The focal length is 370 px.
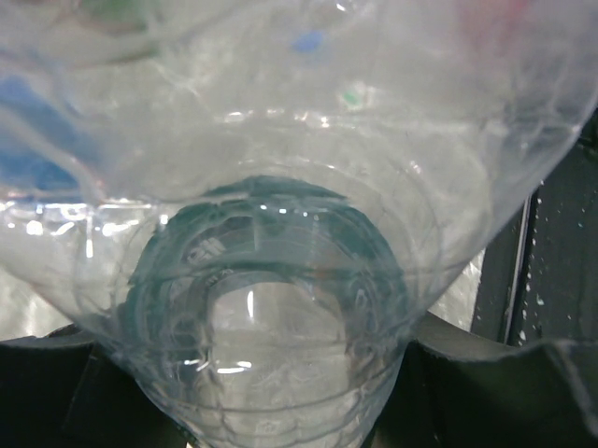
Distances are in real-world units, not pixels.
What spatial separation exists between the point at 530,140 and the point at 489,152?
0.053m

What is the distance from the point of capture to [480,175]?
0.327 meters

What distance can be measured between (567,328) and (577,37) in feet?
0.973

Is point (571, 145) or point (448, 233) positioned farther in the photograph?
point (571, 145)

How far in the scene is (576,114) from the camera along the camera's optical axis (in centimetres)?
35.5

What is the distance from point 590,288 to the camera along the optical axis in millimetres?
284

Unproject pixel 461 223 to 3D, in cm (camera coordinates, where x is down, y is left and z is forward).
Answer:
(-0.2, -14.0, 31.2)

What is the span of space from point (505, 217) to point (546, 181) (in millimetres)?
47

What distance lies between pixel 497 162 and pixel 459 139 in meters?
0.041

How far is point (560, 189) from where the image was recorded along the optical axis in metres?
0.321

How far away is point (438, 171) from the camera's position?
0.325 metres

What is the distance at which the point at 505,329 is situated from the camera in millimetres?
275

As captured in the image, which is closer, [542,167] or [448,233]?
[448,233]

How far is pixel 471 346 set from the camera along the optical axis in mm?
78

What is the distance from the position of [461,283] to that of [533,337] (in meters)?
0.063

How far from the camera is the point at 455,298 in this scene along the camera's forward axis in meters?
0.280

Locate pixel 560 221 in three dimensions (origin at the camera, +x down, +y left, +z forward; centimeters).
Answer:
(-0.4, -22.3, 30.8)

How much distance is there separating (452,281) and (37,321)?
12.36 inches

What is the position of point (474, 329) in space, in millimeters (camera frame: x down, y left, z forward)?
(78, -133, 274)

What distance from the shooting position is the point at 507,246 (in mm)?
301
